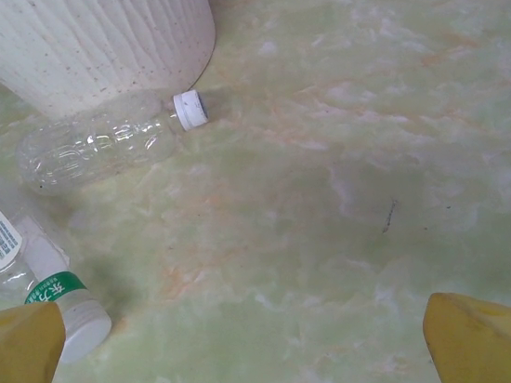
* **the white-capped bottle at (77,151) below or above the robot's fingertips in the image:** above
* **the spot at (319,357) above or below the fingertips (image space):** below
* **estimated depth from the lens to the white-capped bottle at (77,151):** 29.5 centimetres
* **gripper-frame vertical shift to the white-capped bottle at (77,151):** down 3.4 centimetres
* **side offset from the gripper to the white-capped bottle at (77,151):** left 13.1 centimetres
